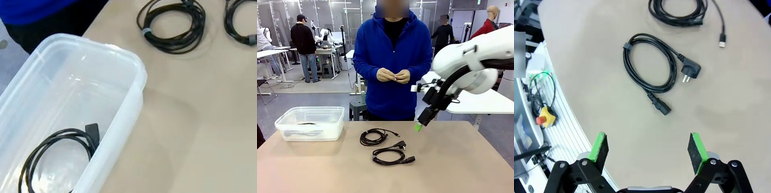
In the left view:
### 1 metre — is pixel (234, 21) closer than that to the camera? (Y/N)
Y

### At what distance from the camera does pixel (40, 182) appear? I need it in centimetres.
54 centimetres

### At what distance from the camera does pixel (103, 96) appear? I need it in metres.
0.60 metres

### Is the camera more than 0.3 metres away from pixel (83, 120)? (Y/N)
Y

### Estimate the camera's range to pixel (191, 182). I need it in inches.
20 inches

